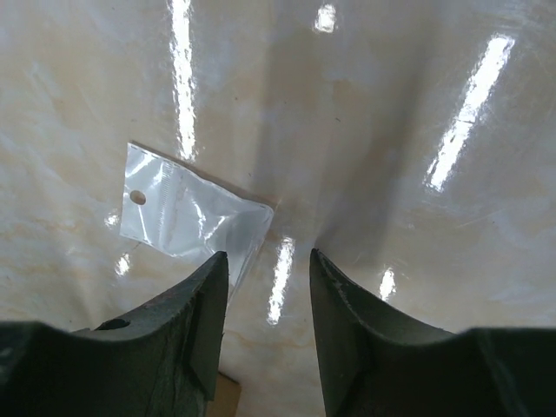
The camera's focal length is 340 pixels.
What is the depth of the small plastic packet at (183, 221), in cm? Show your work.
Physical size ≈ 6.9 cm
Opposite edges: (123, 193), (254, 255)
Size in the image = √((254 − 123)² + (255 − 193)²) = 145 px
Distance = focal length × physical size ÷ size in the image = 340 × 6.9 ÷ 145 = 16.2 cm
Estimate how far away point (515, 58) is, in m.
0.091
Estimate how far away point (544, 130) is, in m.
0.099
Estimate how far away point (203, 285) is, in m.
0.103
